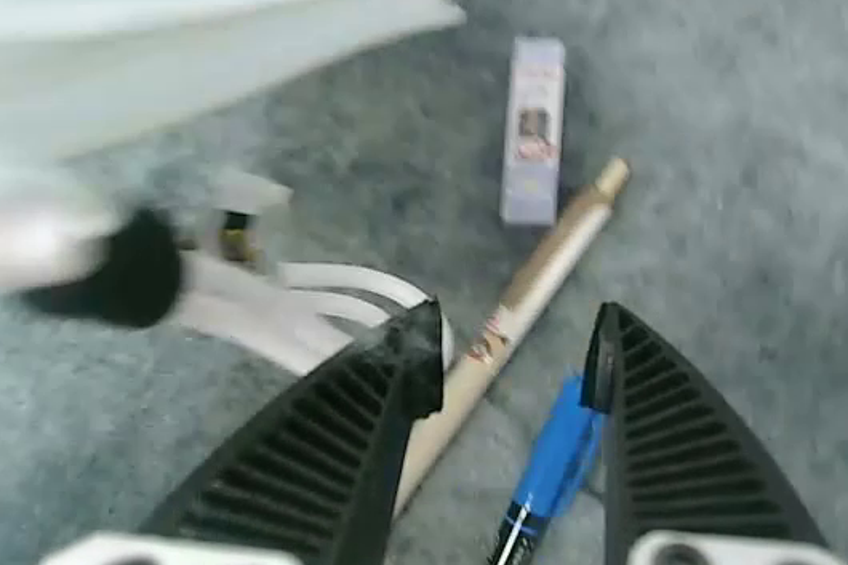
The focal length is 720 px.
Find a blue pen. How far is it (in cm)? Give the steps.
Position in the image: (567, 445)
Opposite edges: (520, 482), (567, 505)
Size in the image = √((567 - 520)² + (505 - 482)²) = 52 px
Actual size ≈ 1.6 cm
Distance from the camera = focal length · actual size / size in the image = 720 · 1.6 / 52 = 22.2 cm
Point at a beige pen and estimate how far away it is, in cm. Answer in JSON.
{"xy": [538, 280], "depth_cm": 23.4}
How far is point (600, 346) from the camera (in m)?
0.119
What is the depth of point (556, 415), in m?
0.222
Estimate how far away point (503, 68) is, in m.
0.278
